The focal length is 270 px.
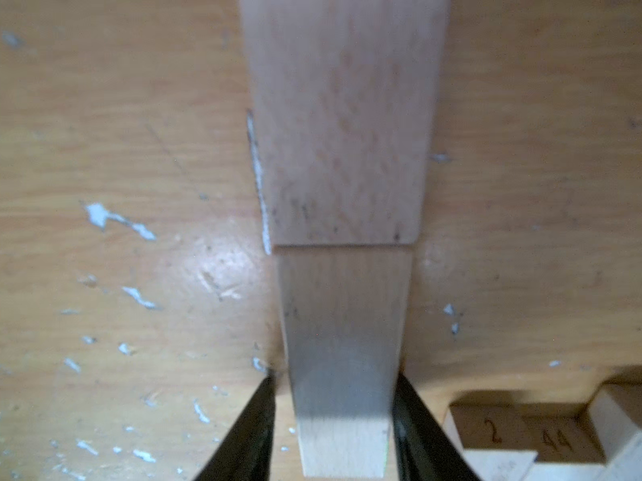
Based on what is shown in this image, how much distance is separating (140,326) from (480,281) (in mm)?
99

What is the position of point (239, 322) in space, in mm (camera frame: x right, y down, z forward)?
(-24, 22, 80)

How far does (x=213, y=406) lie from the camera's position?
0.099 m

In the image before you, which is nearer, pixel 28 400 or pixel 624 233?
pixel 624 233

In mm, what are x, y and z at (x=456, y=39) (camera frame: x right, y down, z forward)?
(24, -34, 48)

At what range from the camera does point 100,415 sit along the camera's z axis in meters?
0.105

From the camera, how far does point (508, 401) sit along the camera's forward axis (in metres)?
0.092

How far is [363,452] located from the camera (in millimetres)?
88

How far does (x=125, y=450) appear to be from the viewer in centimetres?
11.7

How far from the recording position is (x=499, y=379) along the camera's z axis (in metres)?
0.087

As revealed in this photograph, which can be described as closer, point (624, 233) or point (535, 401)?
point (624, 233)

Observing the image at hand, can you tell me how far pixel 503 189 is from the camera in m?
0.059

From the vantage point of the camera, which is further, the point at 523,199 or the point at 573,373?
the point at 573,373

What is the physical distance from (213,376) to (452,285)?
0.080 metres

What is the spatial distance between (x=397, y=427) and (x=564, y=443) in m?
0.059

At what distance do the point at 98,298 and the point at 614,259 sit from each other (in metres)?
0.138

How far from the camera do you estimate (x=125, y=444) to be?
0.114 meters
